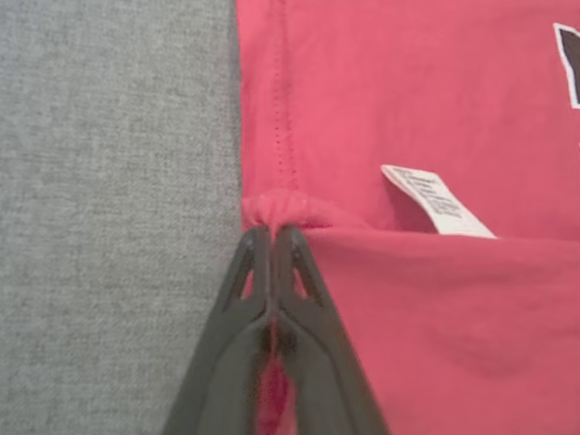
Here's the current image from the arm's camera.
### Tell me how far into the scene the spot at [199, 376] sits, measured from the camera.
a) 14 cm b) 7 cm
b)

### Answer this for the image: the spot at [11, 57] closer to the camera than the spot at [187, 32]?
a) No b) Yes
b)

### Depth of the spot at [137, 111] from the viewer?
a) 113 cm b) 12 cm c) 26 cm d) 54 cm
b)

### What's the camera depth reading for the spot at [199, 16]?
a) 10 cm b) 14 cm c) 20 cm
b)

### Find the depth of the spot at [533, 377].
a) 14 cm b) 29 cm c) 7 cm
a)

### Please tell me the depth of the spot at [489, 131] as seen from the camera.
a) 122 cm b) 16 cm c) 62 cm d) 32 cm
b)

